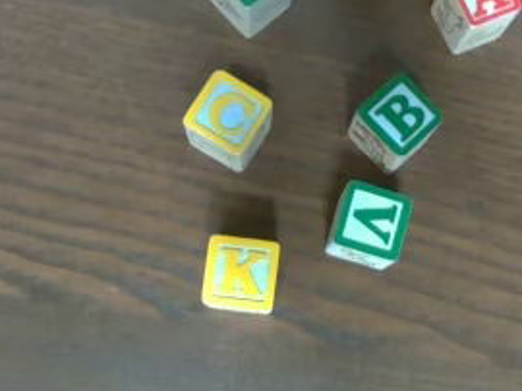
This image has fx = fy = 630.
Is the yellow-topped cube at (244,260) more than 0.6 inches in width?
Yes.
